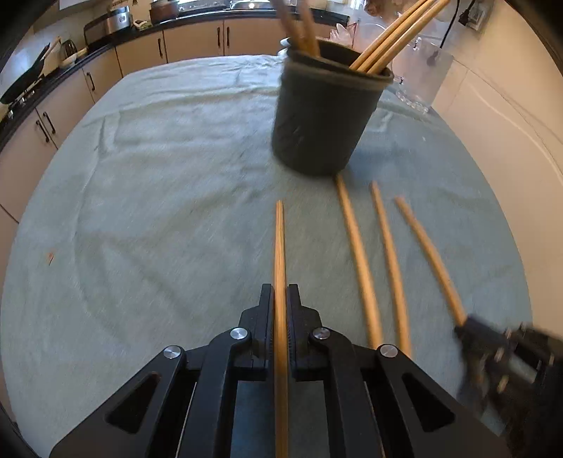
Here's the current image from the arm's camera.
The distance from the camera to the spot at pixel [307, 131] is 13.8 centimetres.
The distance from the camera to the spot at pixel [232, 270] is 13.2 centimetres.
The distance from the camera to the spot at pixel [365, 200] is 17.2 centimetres.
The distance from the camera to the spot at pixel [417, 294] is 13.6 centimetres.
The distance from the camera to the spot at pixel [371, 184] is 18.2 centimetres.
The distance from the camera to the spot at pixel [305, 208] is 16.0 centimetres.
